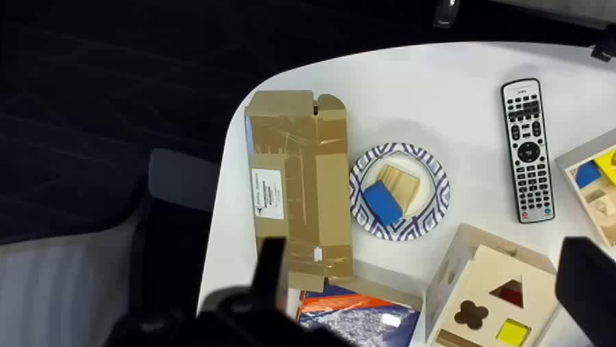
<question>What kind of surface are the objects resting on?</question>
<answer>They are resting on a white tabletop with a rounded corner.</answer>
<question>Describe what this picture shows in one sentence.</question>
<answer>A white table seen from above holds a flattened-looking brown cardboard package, a patterned plate with blocks on it, a remote control and a wooden shape-sorting box, with dark gripper parts at the bottom edge.</answer>
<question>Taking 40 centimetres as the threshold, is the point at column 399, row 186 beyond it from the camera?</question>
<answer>Yes</answer>
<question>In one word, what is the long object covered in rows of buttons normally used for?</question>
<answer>Controlling</answer>
